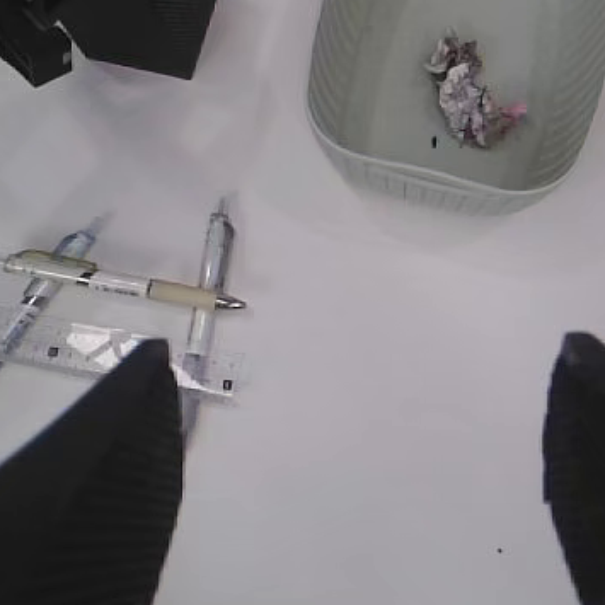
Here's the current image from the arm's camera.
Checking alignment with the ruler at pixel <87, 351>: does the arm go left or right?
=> left
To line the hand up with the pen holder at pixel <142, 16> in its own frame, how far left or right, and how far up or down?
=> left: 11.2 cm / down: 3.3 cm
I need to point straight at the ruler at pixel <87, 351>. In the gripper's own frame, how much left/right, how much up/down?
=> left: 15.0 cm / down: 21.3 cm
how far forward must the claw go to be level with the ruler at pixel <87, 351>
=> about 30.3 cm
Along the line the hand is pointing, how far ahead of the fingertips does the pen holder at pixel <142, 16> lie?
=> about 36.3 cm
